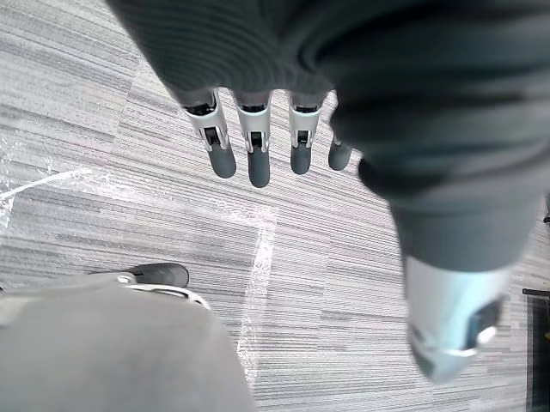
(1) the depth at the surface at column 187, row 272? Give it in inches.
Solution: Estimated at 20.2in.
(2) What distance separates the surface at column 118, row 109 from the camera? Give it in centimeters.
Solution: That's 48.2cm.
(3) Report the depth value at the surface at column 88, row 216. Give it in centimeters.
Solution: I'd say 45.4cm.
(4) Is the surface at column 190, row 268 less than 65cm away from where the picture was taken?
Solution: yes
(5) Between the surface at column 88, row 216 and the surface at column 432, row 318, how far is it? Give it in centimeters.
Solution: Somewhere around 54.5cm.
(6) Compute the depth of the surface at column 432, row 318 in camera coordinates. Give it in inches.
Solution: Depth: 2.4in.
